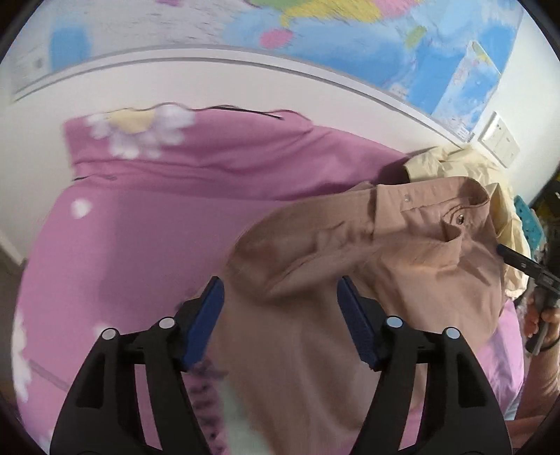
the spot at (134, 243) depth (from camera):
18cm.
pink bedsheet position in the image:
(147, 224)
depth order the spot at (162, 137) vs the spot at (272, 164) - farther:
The spot at (272, 164).
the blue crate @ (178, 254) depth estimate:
Not in frame.
